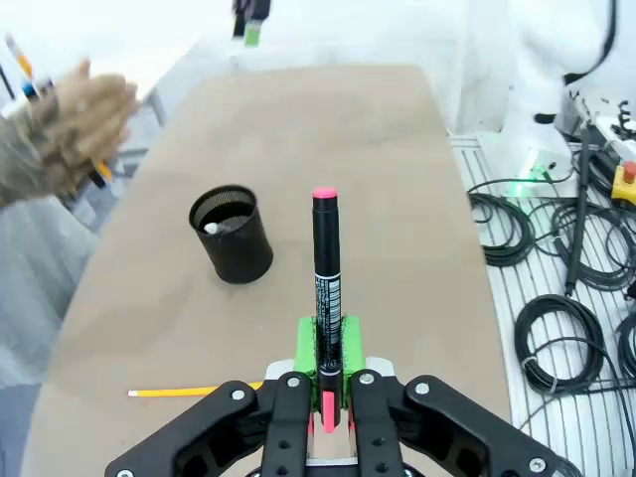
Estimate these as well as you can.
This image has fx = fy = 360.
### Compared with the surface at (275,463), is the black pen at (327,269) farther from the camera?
Yes

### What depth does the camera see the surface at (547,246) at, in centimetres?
Around 59 centimetres.

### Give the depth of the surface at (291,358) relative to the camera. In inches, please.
Somewhere near 15 inches.

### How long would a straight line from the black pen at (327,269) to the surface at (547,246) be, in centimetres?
Roughly 64 centimetres in a straight line.

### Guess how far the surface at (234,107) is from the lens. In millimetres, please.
Depth: 743 millimetres.

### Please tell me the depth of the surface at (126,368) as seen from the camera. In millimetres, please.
About 387 millimetres from the camera.

